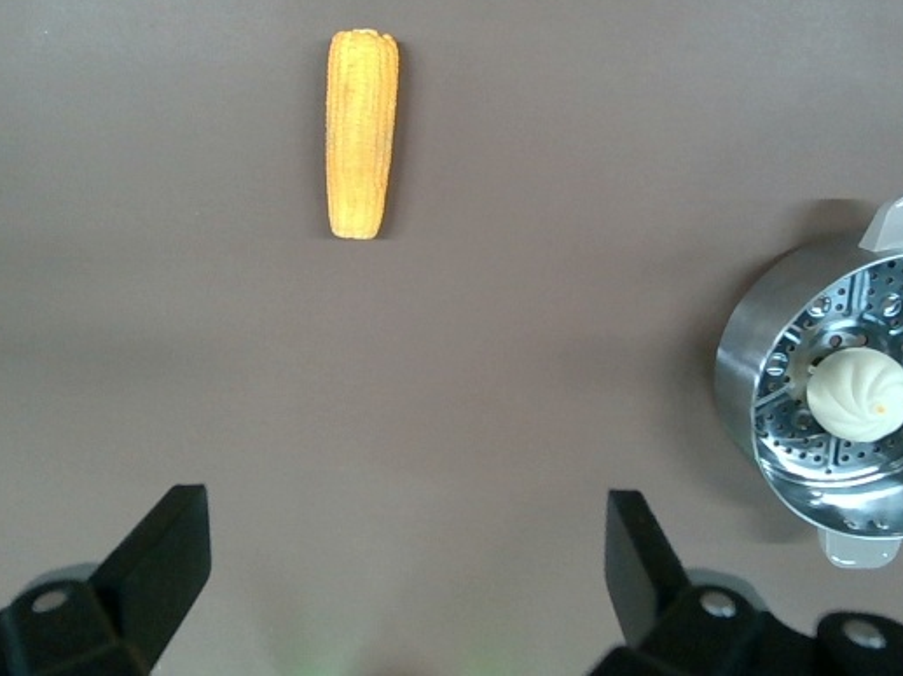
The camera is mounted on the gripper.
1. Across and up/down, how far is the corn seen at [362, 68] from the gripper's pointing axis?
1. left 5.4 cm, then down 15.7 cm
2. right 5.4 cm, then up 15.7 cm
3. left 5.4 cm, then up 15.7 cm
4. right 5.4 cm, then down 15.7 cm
3
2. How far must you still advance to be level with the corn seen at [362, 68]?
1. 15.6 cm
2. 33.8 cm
2
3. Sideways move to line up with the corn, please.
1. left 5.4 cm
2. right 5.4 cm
1
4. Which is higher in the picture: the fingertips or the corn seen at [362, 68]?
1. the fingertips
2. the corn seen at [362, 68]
2
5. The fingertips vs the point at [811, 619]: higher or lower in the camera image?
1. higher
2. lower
1
